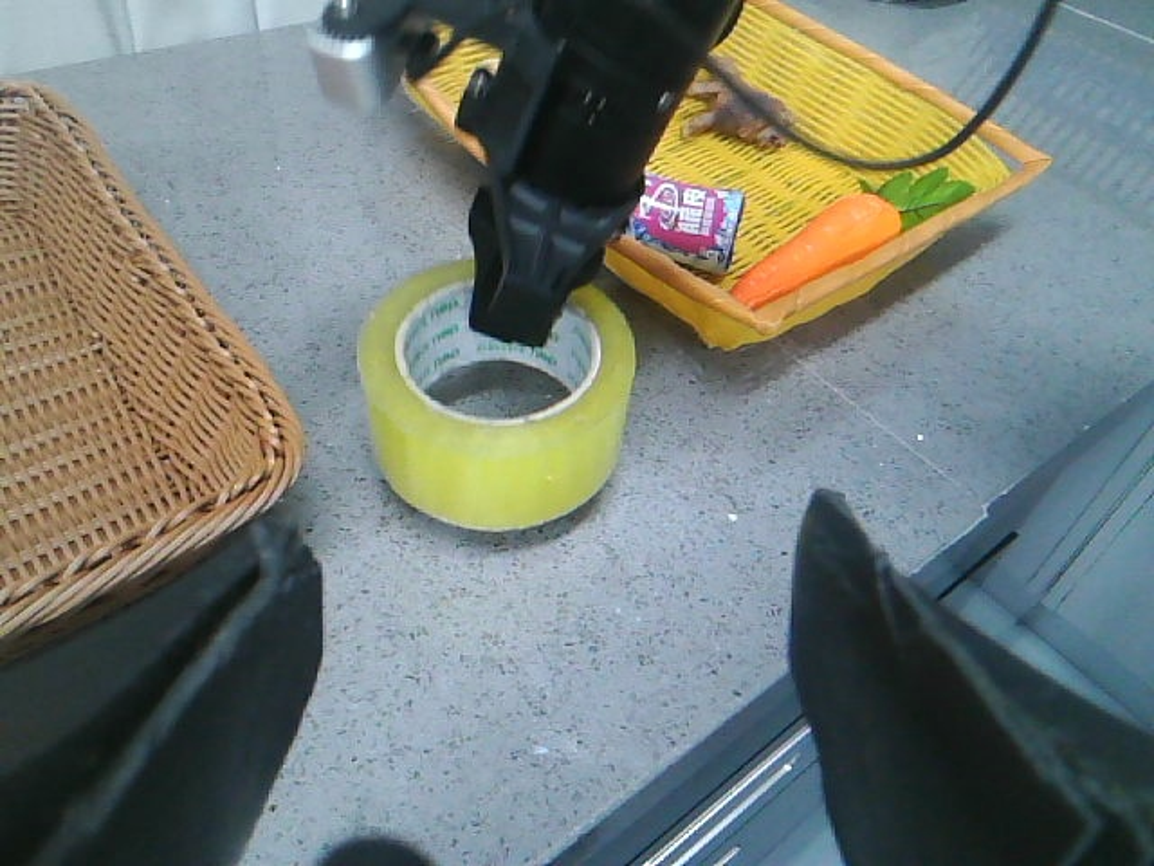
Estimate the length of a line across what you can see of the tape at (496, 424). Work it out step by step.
True span: about 11.1 cm
Opposite edges: (359, 373), (624, 426)
Span in pixels = sqrt((624 - 359)^2 + (426 - 373)^2) = 270 px
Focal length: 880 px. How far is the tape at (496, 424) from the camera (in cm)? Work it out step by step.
Distance from the camera = focal length * true span / span in pixels = 880 * 11.1 / 270 = 36.2 cm
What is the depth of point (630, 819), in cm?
31.5
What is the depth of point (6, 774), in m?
0.061
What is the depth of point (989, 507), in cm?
42.2
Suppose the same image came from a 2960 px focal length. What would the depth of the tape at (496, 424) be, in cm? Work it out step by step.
Distance from the camera = focal length * true span / span in pixels = 2960 * 11.1 / 270 = 121.7 cm
